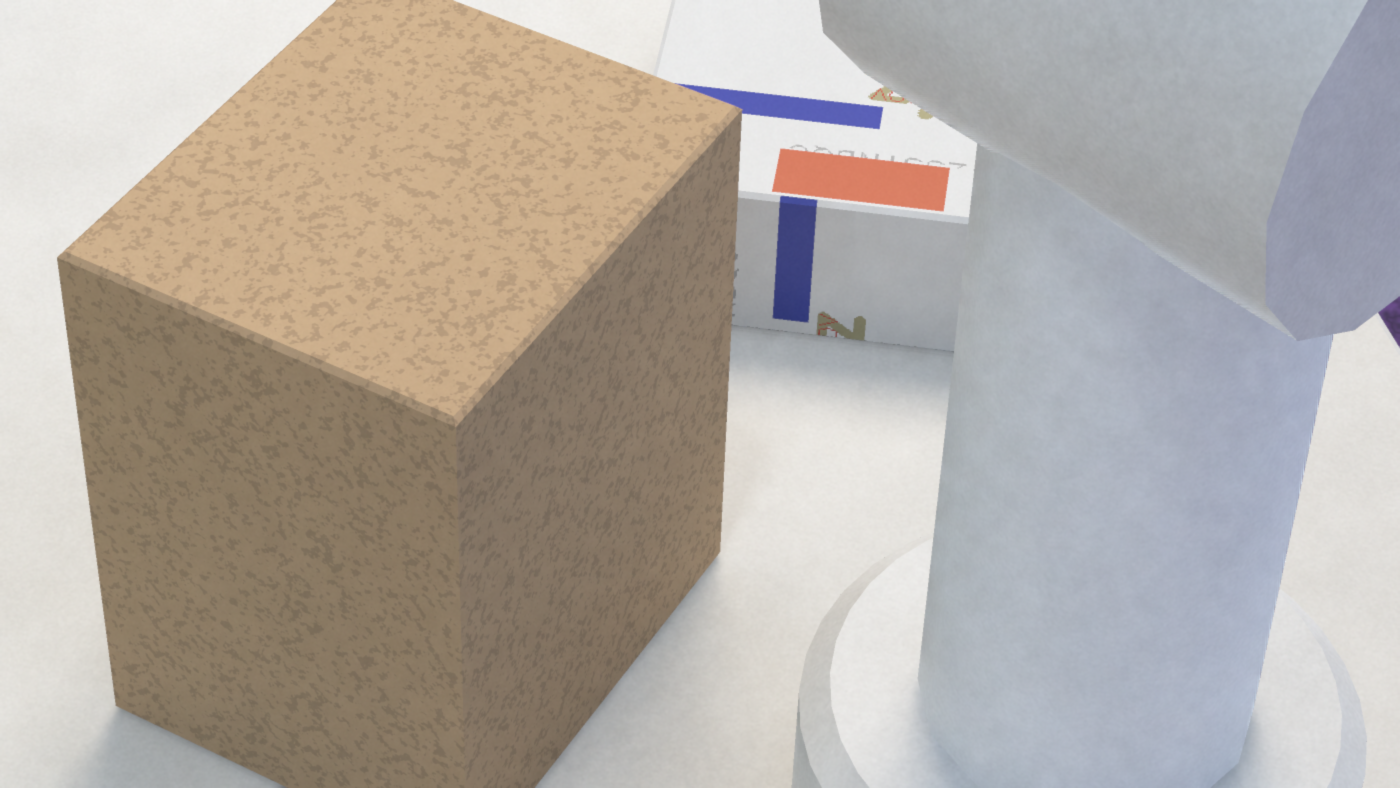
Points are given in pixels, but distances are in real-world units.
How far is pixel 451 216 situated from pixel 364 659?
0.202 ft

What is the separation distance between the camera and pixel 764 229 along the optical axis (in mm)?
548

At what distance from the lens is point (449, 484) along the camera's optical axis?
0.426 metres

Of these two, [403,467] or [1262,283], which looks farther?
[403,467]

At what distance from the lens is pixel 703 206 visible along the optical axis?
46.6cm

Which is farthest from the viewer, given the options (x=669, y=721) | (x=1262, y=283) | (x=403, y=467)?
(x=669, y=721)

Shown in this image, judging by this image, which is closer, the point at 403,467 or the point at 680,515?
the point at 403,467

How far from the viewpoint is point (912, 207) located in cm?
54.3

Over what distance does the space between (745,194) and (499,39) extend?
0.265 feet

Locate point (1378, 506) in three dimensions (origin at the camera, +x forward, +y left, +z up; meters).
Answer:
(0.538, -0.107, -0.018)

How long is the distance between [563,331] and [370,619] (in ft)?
0.159

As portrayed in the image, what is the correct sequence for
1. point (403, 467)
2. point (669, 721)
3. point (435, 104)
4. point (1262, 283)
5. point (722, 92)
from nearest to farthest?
point (1262, 283)
point (403, 467)
point (435, 104)
point (669, 721)
point (722, 92)

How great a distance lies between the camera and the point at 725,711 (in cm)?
50.3

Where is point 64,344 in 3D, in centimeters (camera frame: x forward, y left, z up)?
(55.6, 10.3, 0.8)

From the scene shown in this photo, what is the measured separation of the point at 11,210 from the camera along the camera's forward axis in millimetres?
580

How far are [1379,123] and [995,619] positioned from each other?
0.098 meters

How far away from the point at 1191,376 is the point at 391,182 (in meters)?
0.117

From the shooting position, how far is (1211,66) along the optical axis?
34.6 centimetres

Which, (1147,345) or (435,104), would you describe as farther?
(435,104)

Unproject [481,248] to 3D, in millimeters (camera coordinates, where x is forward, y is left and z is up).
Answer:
(442, 28, 19)

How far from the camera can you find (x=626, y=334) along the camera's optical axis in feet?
1.502

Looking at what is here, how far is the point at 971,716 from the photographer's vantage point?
443mm

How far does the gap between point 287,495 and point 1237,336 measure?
13.0cm
